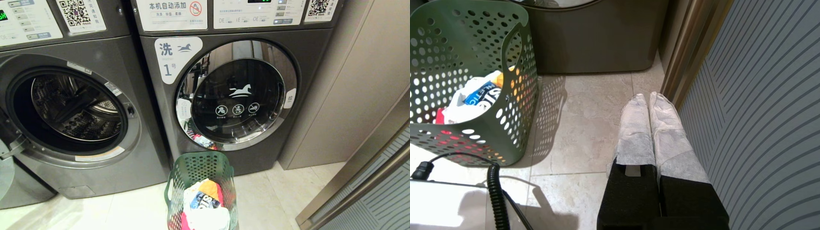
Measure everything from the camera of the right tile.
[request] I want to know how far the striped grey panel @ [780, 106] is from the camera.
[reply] 22.9 centimetres.
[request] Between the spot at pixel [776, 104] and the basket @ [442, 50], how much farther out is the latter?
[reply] 46.5 centimetres.
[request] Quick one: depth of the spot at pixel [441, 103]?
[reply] 70.1 centimetres.
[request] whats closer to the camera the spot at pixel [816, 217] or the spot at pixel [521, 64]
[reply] The spot at pixel [816, 217].
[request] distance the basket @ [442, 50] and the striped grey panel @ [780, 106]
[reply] 82.3 centimetres.
